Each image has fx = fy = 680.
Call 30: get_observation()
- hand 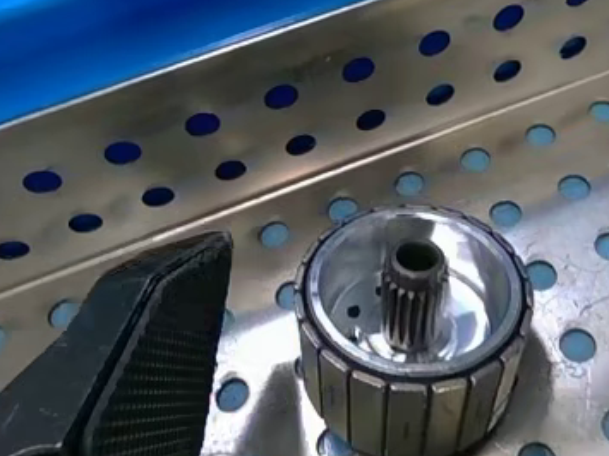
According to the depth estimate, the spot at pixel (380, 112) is 13.1 centimeters from the camera.
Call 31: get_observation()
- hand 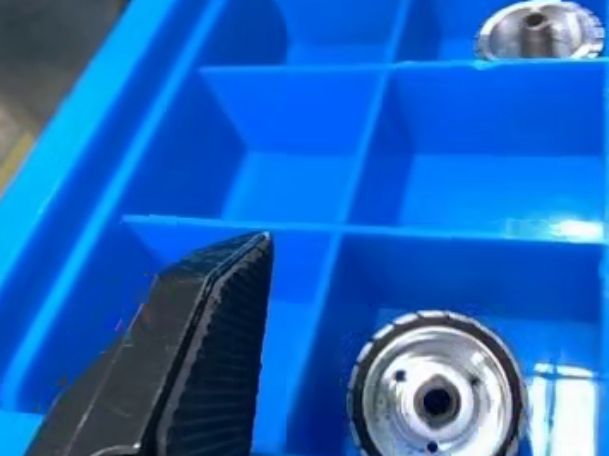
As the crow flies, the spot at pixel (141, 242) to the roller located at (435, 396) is 7.5 centimeters.
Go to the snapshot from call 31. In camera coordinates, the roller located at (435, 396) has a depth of 14.0 centimeters.
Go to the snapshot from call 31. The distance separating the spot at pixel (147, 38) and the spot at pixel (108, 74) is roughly 1.4 centimeters.
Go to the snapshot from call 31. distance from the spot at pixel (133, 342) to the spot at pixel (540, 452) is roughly 10.2 centimeters
